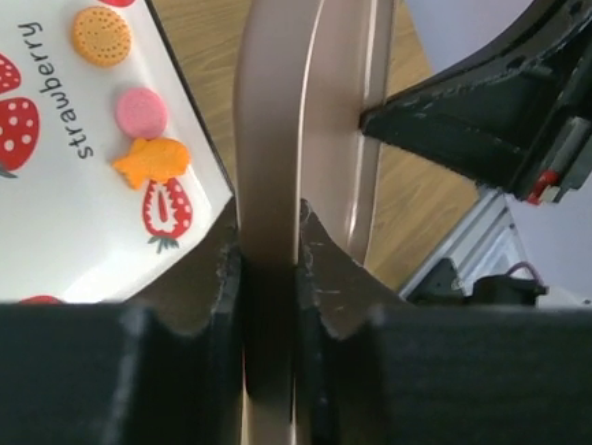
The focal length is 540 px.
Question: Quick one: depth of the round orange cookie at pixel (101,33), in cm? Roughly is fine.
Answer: 42 cm, roughly.

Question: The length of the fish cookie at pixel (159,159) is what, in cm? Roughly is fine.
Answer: It's 6 cm long.

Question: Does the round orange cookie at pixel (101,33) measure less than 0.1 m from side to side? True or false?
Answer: true

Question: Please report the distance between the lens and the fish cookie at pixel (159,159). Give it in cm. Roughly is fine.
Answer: Approximately 42 cm.

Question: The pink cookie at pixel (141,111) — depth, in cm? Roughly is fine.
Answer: Approximately 43 cm.

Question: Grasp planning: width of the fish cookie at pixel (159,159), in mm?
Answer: That'd be about 32 mm.

